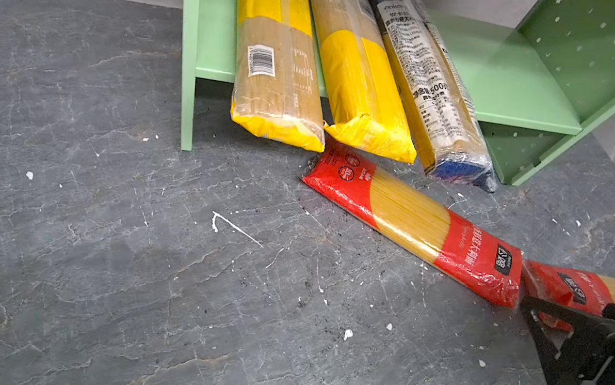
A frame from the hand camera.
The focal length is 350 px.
**Question:** Need depth of the dark floor located at x=88, y=272 from the camera. Use cm. A rough figure will do.
**Answer:** 31 cm.

**Question:** What's the distance to the surface at x=354, y=112 from the camera position? Use cm. A rough figure will do.
**Answer:** 31 cm.

**Question:** From the camera, how far is the surface at x=122, y=294? Use cm. A rough figure will do.
**Answer:** 31 cm.

**Question:** i need the depth for the surface at x=342, y=190
Use cm. A rough figure will do.
**Answer:** 44 cm.

**Question:** Roughly how far is the dark floor located at x=88, y=272 from the surface at x=607, y=199 in the actual scene? Use cm. A rough figure will do.
**Answer:** 80 cm.

